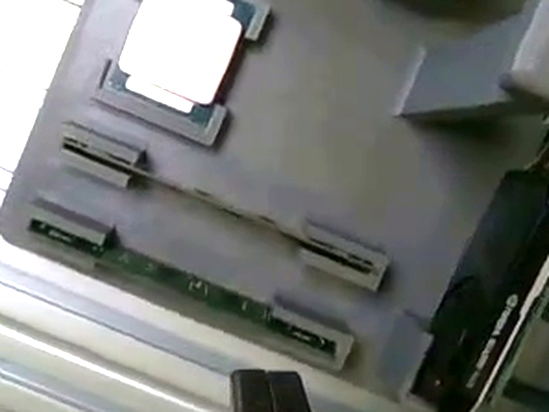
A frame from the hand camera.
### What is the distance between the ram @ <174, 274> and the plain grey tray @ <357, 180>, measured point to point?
approx. 8.9 centimeters

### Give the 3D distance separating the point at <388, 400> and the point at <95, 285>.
approx. 14.3 centimeters

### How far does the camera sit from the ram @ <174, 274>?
approx. 31.6 centimeters

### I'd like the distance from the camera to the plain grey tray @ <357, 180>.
approx. 32.1 centimeters

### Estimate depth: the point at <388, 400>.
approx. 33.8 centimeters

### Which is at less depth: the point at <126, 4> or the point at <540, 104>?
the point at <540, 104>

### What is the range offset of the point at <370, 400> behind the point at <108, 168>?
approx. 4.9 centimeters

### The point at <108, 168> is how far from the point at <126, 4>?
approx. 7.4 centimeters

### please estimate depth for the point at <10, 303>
approx. 32.2 centimeters

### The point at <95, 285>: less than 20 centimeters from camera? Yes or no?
no

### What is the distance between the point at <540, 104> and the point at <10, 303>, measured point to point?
approx. 23.9 centimeters

